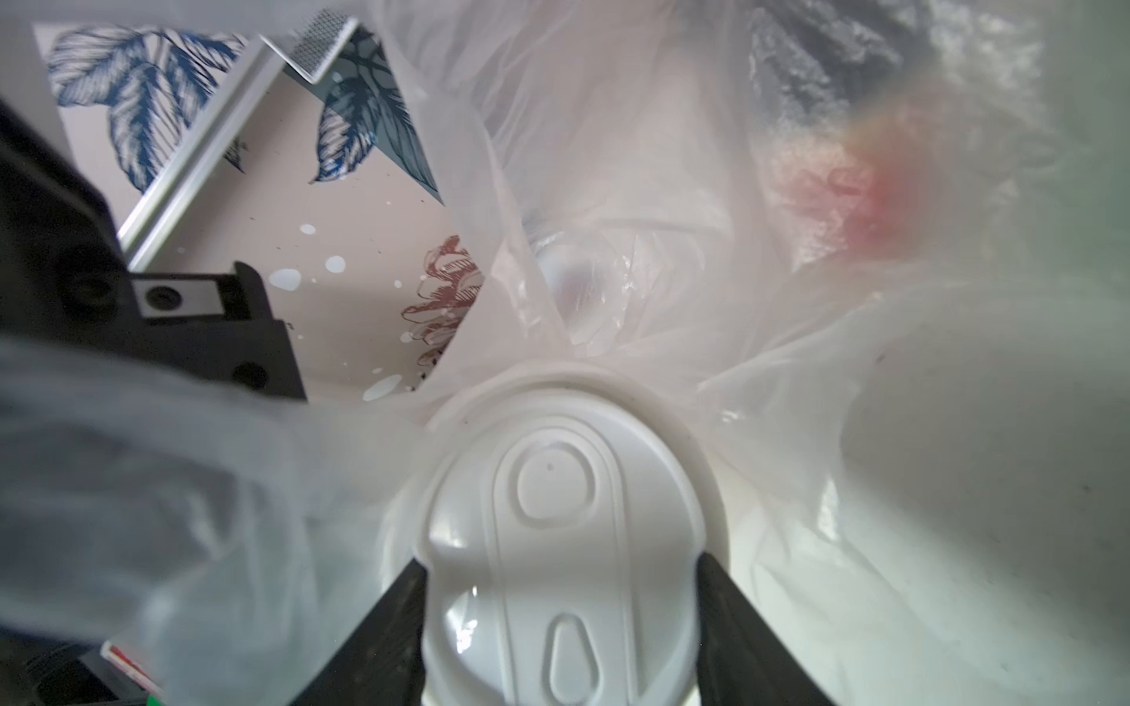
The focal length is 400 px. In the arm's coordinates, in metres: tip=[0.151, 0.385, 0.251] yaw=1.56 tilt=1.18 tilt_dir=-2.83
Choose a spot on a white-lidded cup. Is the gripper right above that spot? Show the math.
White-lidded cup: at (562, 519)
Going straight down, the gripper lands at: (564, 574)
Offset right in the image ≈ 0.008 m
Offset up in the image ≈ 0.008 m
Image right, in the arm's axes = (cos(yaw), sin(yaw)) = (cos(1.56), sin(1.56)) = (0.011, 1.000)
Image up, in the arm's axes = (-sin(yaw), cos(yaw)) = (-1.000, 0.011)
Move = offset right × image right + offset up × image up = 0.008 × (0.011, 1.000) + 0.008 × (-1.000, 0.011) = (-0.008, 0.008) m
New position = tip + move = (0.151, 0.385) + (-0.008, 0.008) = (0.143, 0.393) m
Distance to move = √((-0.008)² + 0.008²) = 0.011 m
Lined up (within 0.02 m)? 0.011 < 0.02, so yes
